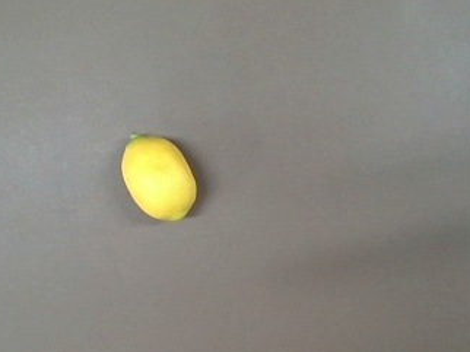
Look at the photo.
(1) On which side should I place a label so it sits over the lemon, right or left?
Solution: left
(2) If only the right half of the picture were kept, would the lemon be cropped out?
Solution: yes
